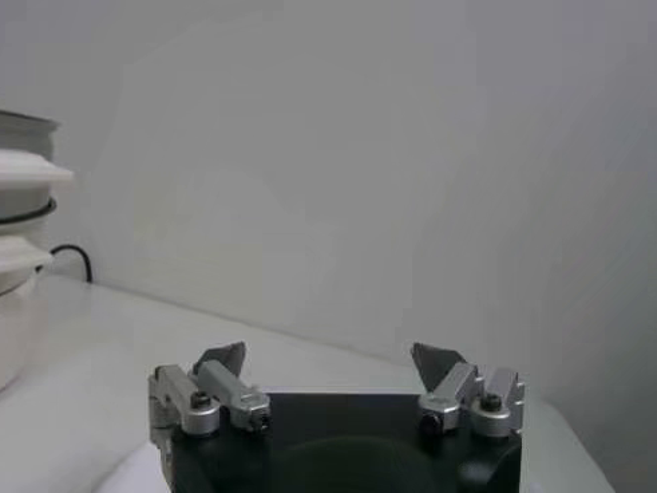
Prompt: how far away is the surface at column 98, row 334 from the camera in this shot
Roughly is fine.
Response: It's about 0.48 m away.

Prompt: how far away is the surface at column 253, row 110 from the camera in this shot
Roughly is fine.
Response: It's about 0.54 m away.

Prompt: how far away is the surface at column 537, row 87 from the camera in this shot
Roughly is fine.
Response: It's about 0.48 m away.

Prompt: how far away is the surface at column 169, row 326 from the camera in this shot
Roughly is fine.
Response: It's about 0.53 m away.

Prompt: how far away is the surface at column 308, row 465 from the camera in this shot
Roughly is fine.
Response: It's about 0.13 m away.

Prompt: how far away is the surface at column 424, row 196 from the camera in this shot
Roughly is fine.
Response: It's about 0.52 m away.

